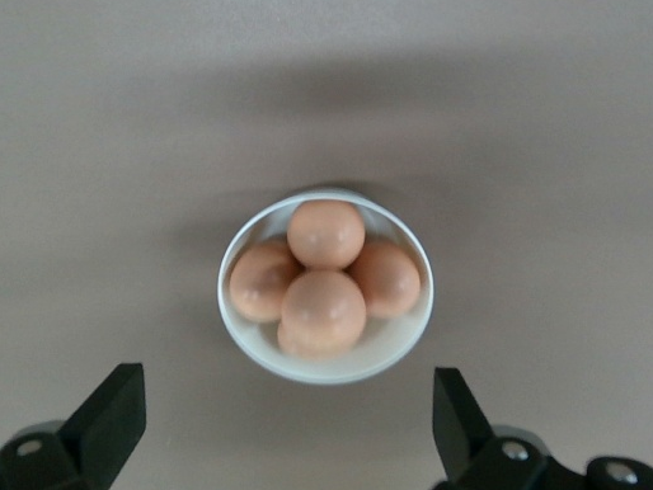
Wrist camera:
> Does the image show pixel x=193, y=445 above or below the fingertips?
Below.
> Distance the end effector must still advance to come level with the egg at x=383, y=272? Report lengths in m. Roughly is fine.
0.11 m.
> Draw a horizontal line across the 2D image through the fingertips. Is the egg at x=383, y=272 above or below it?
Above.
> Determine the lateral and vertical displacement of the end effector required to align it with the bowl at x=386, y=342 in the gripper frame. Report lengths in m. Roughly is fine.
0.05 m right, 0.04 m down.
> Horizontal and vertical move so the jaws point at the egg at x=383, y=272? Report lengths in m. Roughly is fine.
0.04 m right, 0.01 m up.
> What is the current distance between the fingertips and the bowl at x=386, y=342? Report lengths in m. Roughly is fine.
0.14 m.
